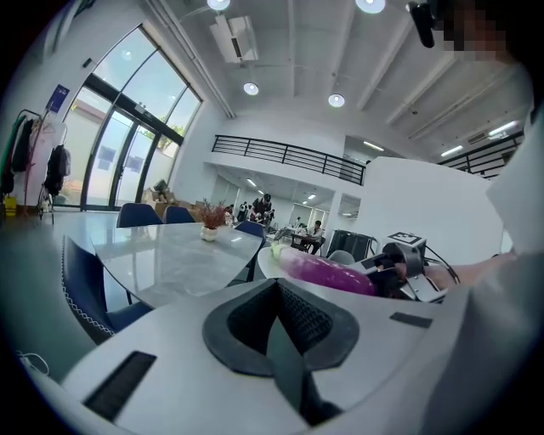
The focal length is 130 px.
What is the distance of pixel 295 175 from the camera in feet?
24.391

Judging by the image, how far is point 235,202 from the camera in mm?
13676

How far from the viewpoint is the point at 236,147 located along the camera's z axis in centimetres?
821.9

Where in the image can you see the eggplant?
(328,274)

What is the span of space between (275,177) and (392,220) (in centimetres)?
729.4

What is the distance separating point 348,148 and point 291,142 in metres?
4.468

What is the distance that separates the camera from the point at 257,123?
26.516 feet

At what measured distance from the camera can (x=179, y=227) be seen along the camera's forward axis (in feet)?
4.410

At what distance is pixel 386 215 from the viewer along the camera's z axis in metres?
4.865

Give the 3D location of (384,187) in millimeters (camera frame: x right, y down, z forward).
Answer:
(5571, -1627, 5243)

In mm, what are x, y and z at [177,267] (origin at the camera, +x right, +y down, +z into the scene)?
(-601, 297, 658)

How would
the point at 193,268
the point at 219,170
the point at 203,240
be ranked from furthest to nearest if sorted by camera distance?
the point at 219,170 > the point at 203,240 > the point at 193,268

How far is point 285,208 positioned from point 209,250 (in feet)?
38.764

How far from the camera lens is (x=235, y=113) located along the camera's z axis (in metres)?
8.350

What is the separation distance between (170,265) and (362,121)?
12.031m

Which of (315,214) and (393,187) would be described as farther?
(315,214)

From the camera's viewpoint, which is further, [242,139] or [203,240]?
[242,139]

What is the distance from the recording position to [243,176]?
10771 millimetres
